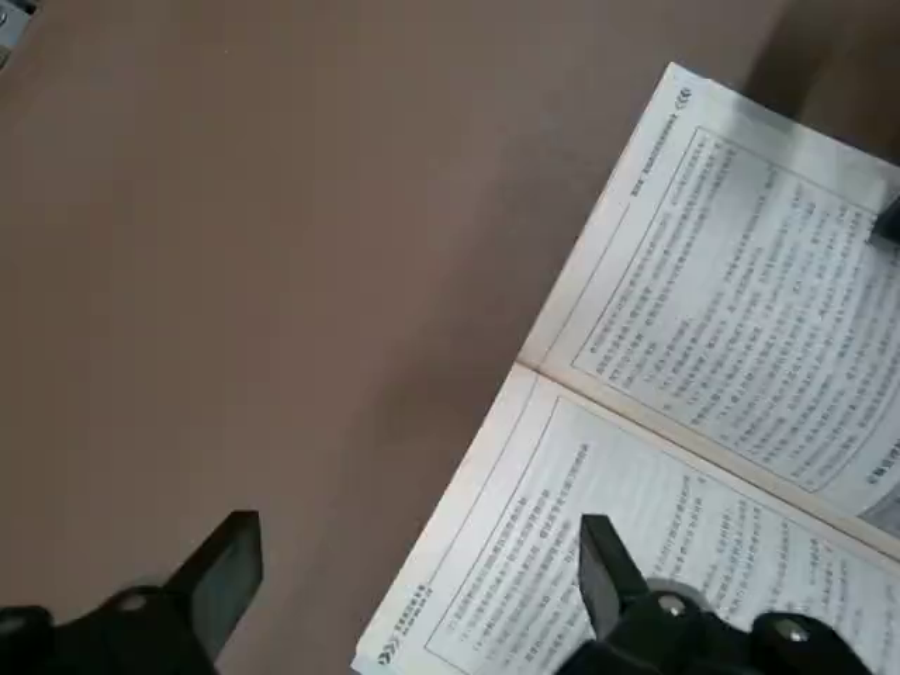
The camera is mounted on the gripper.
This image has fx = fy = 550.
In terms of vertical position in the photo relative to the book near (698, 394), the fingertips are further down.
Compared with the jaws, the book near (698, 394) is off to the right.
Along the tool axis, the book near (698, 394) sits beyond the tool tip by 0.089 m.
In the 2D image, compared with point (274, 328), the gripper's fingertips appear lower.
